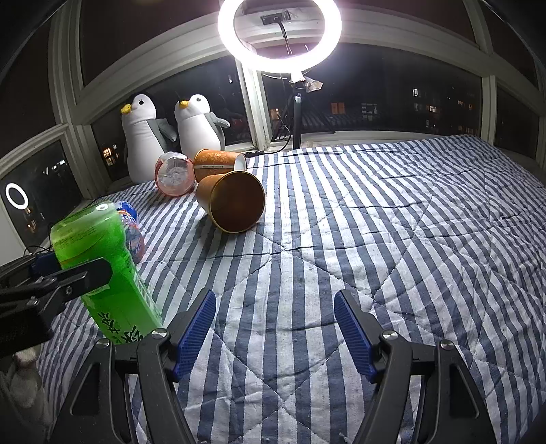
The z-distance from the camera to the spot at pixel 163,246 is 10 inches.
Measured from the camera, the green cup at pixel 124,293 is 5 inches away.
The spot at pixel 149,263 has a depth from the camera of 9 inches.
The camera depth at the spot at pixel 105,178 is 26 inches.
Relative to the camera, the spot at pixel 412,143 sits at a depth of 15 inches.
